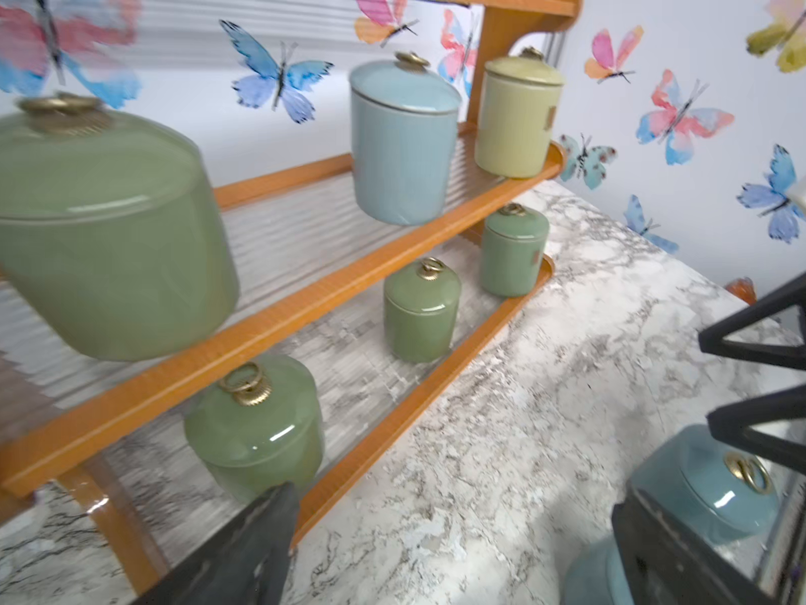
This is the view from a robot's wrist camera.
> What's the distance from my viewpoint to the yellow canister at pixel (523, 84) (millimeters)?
296
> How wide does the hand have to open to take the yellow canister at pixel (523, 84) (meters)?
0.074
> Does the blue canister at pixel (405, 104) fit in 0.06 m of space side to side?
no
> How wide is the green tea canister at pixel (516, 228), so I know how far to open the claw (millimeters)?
74
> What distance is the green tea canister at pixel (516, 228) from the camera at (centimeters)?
39.1
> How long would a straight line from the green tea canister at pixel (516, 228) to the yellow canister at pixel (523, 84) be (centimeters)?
13.6
